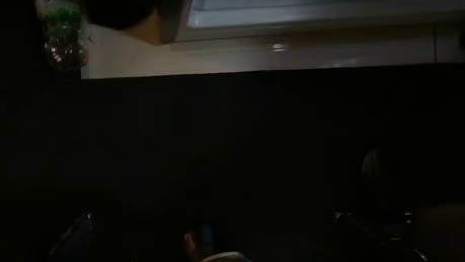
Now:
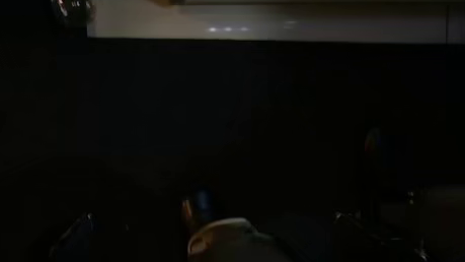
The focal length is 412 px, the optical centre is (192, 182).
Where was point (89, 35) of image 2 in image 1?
[83, 77]
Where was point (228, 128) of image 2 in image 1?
[225, 160]
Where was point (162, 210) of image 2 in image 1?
[165, 245]
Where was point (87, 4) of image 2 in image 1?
[80, 49]
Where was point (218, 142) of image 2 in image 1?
[216, 174]
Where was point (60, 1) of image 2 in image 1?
[52, 48]
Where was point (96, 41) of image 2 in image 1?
[91, 82]
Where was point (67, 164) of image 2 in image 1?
[68, 205]
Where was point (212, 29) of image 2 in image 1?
[204, 64]
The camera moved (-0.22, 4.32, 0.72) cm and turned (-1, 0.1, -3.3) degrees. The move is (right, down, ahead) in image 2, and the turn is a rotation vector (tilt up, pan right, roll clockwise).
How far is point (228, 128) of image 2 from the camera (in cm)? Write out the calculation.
In image 1: (225, 160)
Lens distortion: small
Corrected for the turn = (225, 160) rotated by (1, -0.1, 3.3) degrees = (226, 155)
Parallax in y = 155 − 128 = 27 px
Pixels from centre = 155 − 182 = -27 px
Depth = (focal length × move down − pixels from centre × move ahead) / parallax = (412 × 4.32 − (-27) × 0.72) / 27 = (1779.84 − (-19.44)) / 27 = 1799.28 / 27 = 66.6 cm
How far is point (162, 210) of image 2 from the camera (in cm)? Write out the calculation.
In image 1: (165, 245)
Lens distortion: small
Corrected for the turn = (165, 245) rotated by (1, -0.1, 3.3) degrees = (161, 236)
Parallax in y = 236 − 210 = 26 px
Pixels from centre = 236 − 182 = 54 px
Depth = (focal length × move down − pixels from centre × move ahead) / parallax = (412 × 4.32 − 54 × 0.72) / 26 = (1779.84 − 38.88) / 26 = 1740.96 / 26 = 67.0 cm
